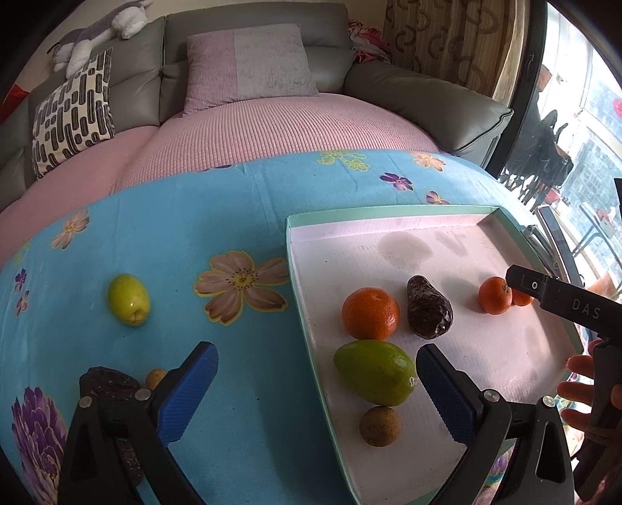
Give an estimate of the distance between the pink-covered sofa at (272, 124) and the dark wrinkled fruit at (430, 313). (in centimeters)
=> approx 43.2 cm
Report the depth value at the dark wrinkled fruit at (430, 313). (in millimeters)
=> Its depth is about 148 mm.
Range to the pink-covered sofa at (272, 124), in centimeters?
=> 39.3 cm, roughly.
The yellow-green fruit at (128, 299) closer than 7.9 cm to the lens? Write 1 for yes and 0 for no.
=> 0
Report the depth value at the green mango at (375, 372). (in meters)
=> It's 0.118 m away.
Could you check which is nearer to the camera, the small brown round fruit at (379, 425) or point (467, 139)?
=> The small brown round fruit at (379, 425) is nearer the lens.
